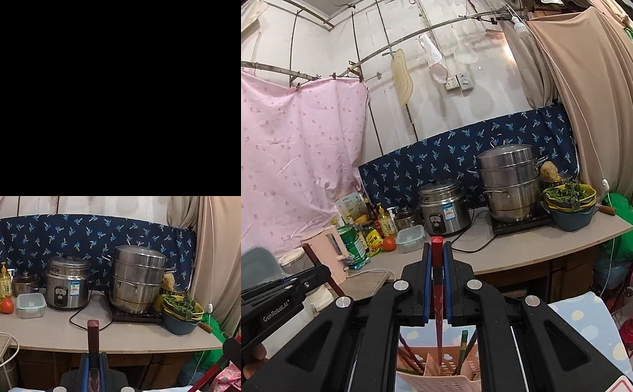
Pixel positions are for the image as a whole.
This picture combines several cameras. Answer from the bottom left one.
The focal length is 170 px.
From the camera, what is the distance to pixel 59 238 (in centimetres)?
100.9

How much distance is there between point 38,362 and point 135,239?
0.939 metres

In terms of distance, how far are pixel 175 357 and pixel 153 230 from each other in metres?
0.814

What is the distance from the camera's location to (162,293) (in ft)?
3.192

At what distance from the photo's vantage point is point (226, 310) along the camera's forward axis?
1.274 m

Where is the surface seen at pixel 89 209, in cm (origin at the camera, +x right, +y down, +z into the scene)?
(-19.5, -58.7, 108.7)

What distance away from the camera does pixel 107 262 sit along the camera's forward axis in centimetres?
115.2

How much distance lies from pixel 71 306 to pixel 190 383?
0.942m

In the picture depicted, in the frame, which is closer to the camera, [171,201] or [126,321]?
[126,321]

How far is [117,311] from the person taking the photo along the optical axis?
887mm

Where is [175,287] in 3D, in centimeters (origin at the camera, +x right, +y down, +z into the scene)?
(38.4, -5.3, 116.9)

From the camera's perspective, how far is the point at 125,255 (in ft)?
2.647

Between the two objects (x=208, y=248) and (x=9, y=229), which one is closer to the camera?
(x=9, y=229)

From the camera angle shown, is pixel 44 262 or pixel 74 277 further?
pixel 44 262

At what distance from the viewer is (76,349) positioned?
2.018ft

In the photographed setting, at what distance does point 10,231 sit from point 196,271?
1.289m

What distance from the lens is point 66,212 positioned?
105.4cm

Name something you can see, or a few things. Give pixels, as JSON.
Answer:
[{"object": "dark red chopstick", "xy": [93, 343]}]
